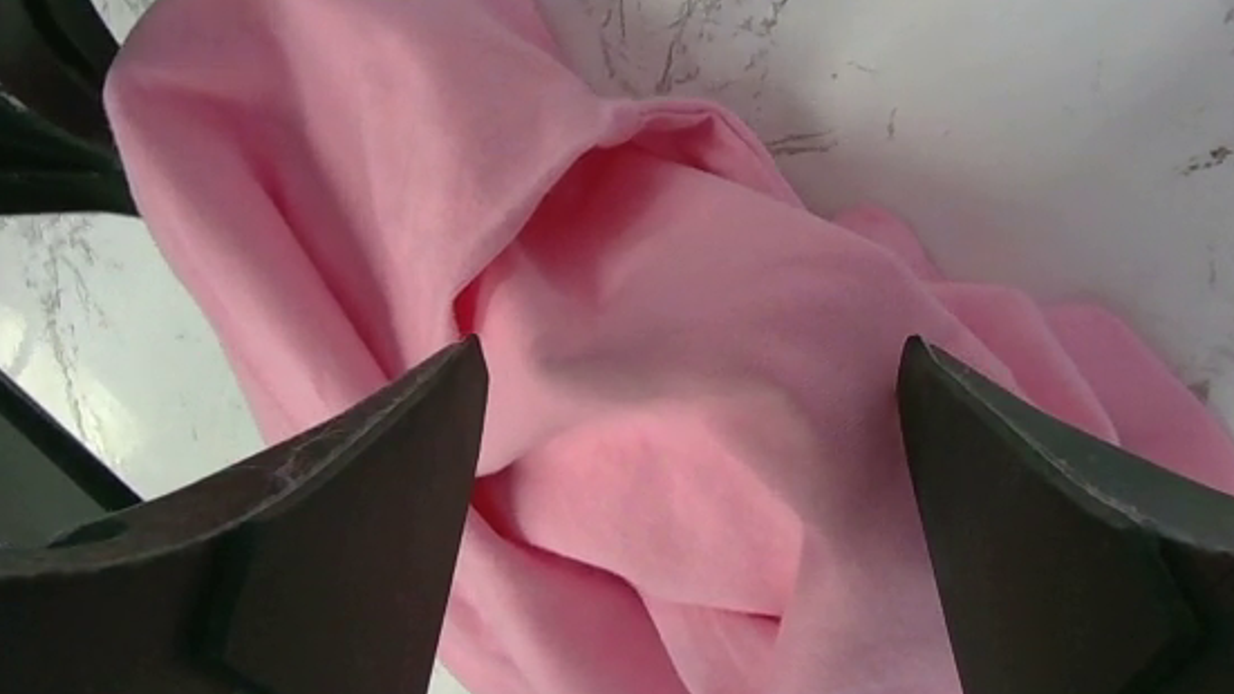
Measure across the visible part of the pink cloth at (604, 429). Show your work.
True size ≈ 14.1 cm
Edges: (464, 678), (763, 150)
Size in pixels = √((763 − 464)² + (678 − 150)²) = 607 px
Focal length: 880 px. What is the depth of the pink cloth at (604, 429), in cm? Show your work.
Distance from the camera = focal length × true size ÷ size in pixels = 880 × 14.1 ÷ 607 = 20.4 cm
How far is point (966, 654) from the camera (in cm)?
11.5
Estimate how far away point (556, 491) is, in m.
0.176
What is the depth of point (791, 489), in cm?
14.5
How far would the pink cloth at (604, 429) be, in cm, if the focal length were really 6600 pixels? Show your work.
Distance from the camera = focal length × true size ÷ size in pixels = 6600 × 14.1 ÷ 607 = 153.3 cm
